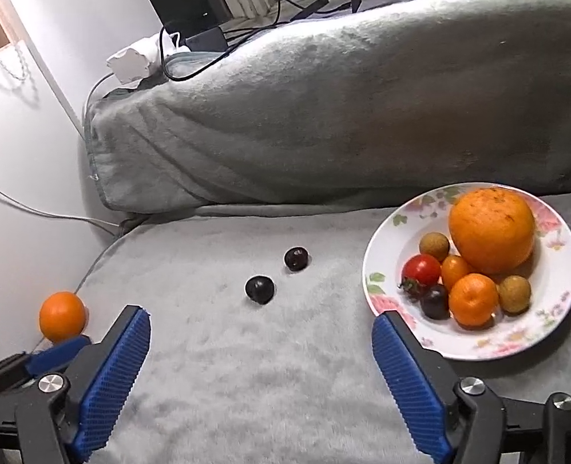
How far is the spot at 62,353 from me, looking through this camera? [centimeters] Tell me briefly.
Close to 21.9cm.
Which has the larger distance to the camera, the spot at 182,449 or the spot at 294,79? Tell me briefly.
The spot at 294,79, it's more distant.
which of the spot at 90,257 and the spot at 476,338 does the camera see from farther away
Tell me briefly.
The spot at 90,257 is more distant.
From the camera's point of view, how much farther is the spot at 63,220 than the spot at 293,132? [centimeters] Tell me briefly.
It's 14.7cm deeper.
What's the as-the-crow-flies distance from the spot at 476,338 to the spot at 182,449? [centimeters] Tell me briefly.
Estimated: 23.8cm.
